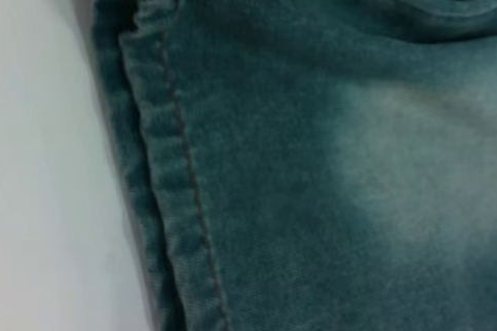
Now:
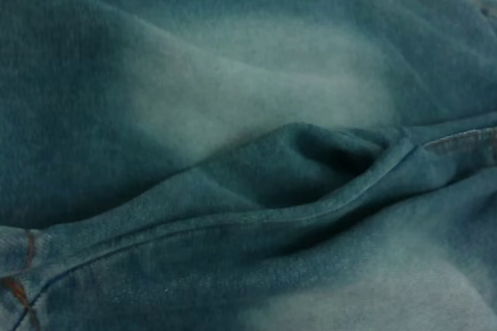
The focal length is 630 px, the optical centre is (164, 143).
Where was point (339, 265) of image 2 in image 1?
[450, 66]
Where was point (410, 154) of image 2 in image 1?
out of view
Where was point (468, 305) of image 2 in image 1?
out of view
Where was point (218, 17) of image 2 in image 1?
out of view
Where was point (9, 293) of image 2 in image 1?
out of view
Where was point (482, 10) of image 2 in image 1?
out of view
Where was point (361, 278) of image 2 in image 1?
[463, 89]
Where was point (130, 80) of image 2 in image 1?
out of view
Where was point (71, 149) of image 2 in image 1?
out of view
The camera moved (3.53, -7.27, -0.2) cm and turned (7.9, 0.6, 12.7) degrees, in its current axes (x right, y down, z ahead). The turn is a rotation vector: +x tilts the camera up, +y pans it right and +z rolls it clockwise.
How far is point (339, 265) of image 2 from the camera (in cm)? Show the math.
Same point in image 1: (450, 66)
Lens distortion: small
With the camera's turn undone = (450, 66) rotated by (-7.9, -0.6, -12.7) degrees = (424, 94)
Disparity in y = 94 - 265 = -171 px
Pixels from centre = 94 - 143 = -49 px
Depth = (focal length * move down - pixels from centre * move ahead) / disparity = (630 * (-7.27) - (-49) * (-0.2)) / (-171) = (-4580.1 - 9.8) / (-171) = -4589.9 / (-171) = 26.8 cm
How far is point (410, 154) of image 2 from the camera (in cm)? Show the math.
Same point in image 1: out of view, so can't triangulate
Depth by eye ≈ 29.0 cm
